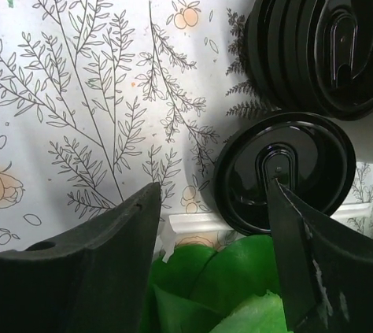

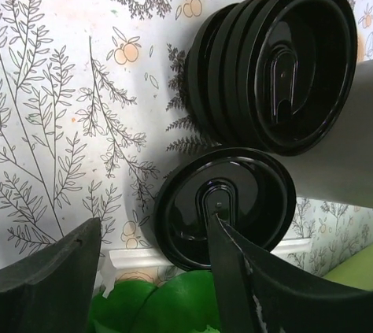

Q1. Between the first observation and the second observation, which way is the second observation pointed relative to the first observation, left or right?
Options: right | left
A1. right

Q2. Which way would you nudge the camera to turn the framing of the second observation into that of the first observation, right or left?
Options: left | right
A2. left

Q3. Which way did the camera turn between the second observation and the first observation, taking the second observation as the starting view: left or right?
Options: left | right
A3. left

